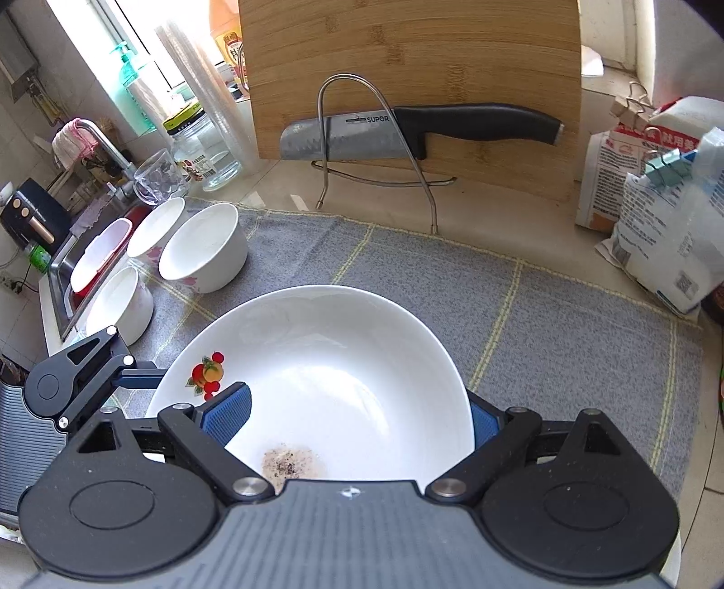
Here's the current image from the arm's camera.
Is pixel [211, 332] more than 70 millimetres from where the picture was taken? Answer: Yes
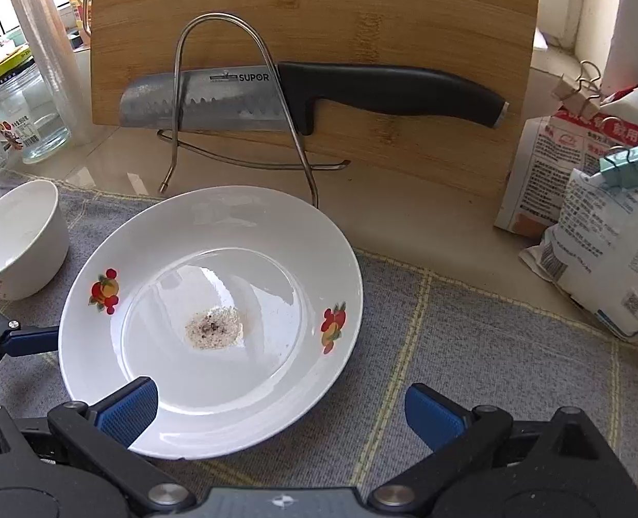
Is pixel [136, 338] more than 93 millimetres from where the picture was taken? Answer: Yes
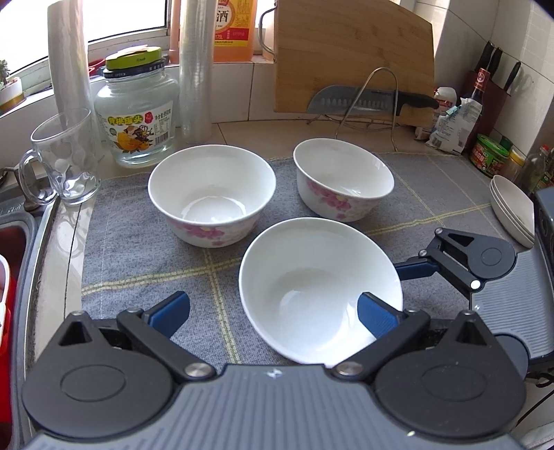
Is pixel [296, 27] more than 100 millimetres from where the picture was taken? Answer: Yes
